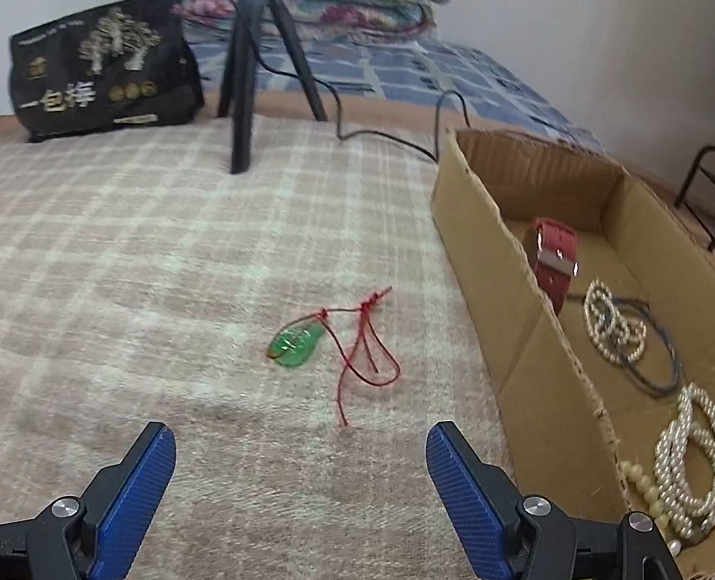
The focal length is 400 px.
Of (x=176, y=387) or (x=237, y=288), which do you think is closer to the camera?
(x=176, y=387)

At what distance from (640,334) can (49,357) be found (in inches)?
12.97

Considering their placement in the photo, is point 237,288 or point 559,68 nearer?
point 237,288

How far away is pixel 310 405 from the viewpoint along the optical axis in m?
0.15

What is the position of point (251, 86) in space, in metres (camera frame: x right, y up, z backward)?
(-0.078, 0.166, -0.279)

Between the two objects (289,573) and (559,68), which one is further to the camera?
(559,68)

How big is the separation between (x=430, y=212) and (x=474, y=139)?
0.201 ft

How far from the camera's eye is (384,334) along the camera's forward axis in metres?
0.18

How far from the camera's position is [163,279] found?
0.629 feet

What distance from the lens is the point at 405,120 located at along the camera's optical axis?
39.9cm

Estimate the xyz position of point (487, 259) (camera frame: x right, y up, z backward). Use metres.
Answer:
(0.058, 0.014, -0.170)

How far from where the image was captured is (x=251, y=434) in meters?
0.14

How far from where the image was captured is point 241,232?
227mm

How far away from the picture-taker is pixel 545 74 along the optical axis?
128.9 cm

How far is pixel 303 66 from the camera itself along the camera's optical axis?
325 millimetres

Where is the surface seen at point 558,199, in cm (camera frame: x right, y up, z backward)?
(15.3, 6.9, -26.5)

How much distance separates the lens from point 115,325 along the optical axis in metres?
0.17

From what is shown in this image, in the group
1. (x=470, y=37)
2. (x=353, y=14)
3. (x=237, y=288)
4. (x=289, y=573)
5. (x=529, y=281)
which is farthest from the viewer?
(x=470, y=37)

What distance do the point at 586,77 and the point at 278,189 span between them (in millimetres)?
1642

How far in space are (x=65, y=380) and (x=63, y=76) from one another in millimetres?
365

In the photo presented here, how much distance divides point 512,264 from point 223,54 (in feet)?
2.63

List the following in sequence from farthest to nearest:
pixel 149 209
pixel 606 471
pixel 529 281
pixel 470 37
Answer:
pixel 470 37
pixel 149 209
pixel 529 281
pixel 606 471

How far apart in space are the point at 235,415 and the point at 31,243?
0.20 metres
